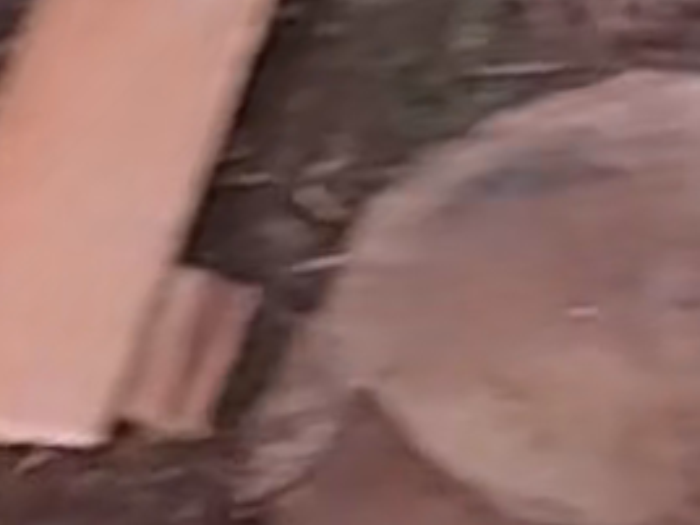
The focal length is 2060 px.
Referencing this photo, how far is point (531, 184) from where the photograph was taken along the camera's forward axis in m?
0.712

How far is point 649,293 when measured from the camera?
70.0 centimetres

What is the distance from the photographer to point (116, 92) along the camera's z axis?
35.89 inches

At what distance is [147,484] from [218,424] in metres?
0.037

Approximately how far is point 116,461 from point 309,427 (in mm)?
134

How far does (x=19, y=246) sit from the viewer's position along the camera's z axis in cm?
86.9

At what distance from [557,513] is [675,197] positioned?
12.3 cm

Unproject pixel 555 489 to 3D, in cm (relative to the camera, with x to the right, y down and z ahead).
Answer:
(6.4, 7.2, 66.3)

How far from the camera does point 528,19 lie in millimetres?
956

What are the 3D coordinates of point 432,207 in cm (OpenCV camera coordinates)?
(2.7, -1.8, 70.2)

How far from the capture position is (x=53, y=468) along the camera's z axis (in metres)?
0.831

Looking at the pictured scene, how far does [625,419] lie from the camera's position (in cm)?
67.5

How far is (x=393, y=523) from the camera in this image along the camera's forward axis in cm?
71.2

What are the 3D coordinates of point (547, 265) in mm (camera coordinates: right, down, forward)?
(65, 1, 699)

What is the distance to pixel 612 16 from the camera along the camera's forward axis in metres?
0.948

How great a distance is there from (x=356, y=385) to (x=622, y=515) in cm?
9.3
